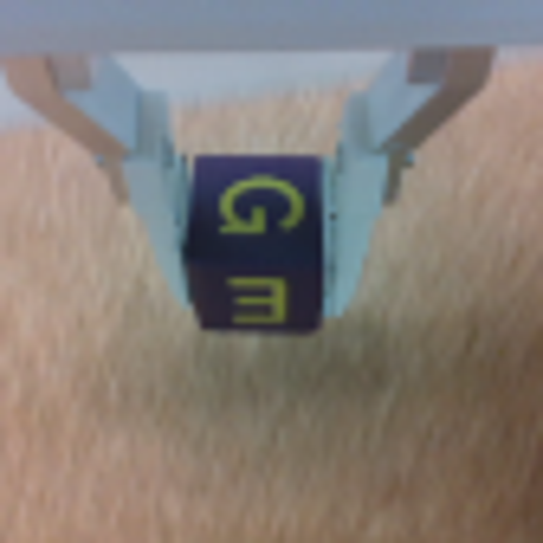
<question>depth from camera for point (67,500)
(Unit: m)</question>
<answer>About 0.207 m.</answer>
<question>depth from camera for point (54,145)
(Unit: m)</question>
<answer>About 0.306 m.</answer>
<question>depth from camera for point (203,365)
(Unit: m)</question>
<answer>About 0.234 m.</answer>
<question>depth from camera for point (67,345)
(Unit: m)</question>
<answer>About 0.241 m.</answer>
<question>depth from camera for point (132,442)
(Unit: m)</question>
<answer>About 0.218 m.</answer>
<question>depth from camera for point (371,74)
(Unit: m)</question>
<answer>About 0.327 m.</answer>
